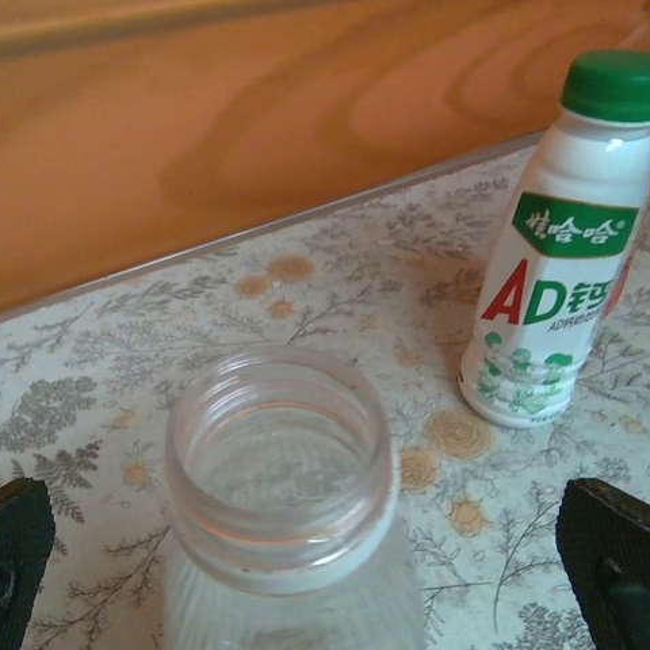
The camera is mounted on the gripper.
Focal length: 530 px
Would a rule saying the gripper must be to the right of the green cap @ (611,84), in the camera's view, be satisfied?
no
If x were measured leftward from the right edge, which of the green cap @ (611,84) and the image centre would have the higher x, the object or the centre?
the centre
